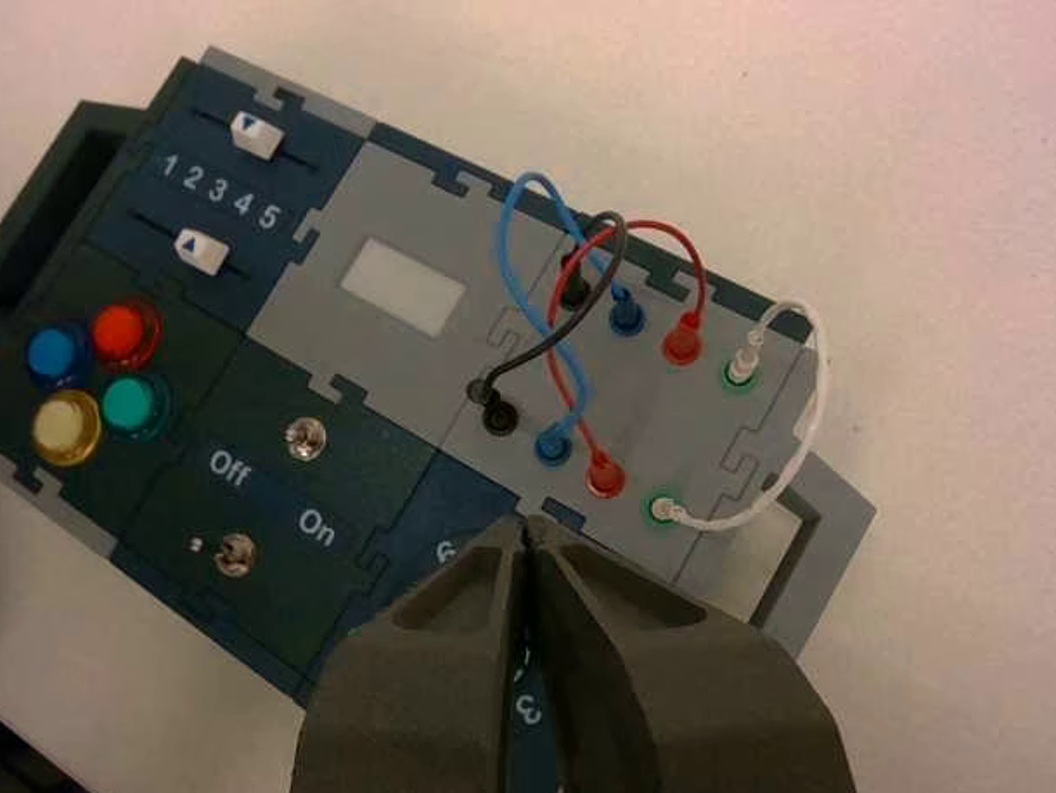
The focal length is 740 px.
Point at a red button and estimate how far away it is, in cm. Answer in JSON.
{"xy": [127, 324], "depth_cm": 31.2}
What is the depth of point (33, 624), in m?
0.398
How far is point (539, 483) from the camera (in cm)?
27.3
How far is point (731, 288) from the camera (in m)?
0.274
